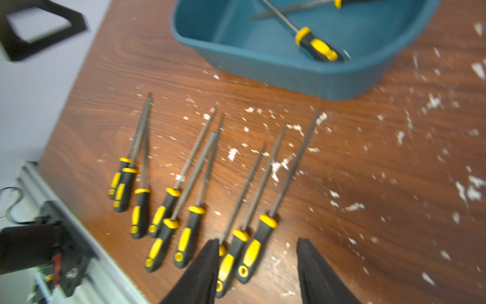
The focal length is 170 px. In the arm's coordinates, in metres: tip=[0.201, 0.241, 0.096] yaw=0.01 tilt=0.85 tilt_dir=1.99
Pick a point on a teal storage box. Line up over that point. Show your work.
Teal storage box: pixel (276, 71)
Spot straight below the gripper: (287, 233)
Gap right in the picture ≈ 0.008 m, ignoring height (the point only appears left of the landing spot because of the viewpoint)
Gap up in the picture ≈ 0.131 m
Picture right, in the arm's axes = (cos(yaw), sin(yaw)) = (cos(0.01), sin(0.01)) = (1.000, 0.010)
Picture up, in the arm's axes = (-sin(yaw), cos(yaw)) = (-0.010, 1.000)
Move = gap right × picture right + gap up × picture up = 0.008 × (1.000, 0.010) + 0.131 × (-0.010, 1.000) = (0.007, 0.131) m
Goal = tip + move = (0.201, 0.241) + (0.007, 0.131) = (0.208, 0.372) m
Distance to move = √(0.007² + 0.131²) = 0.131 m
Lined up before moving (within 0.02 m)? 0.131 ≥ 0.02, so no
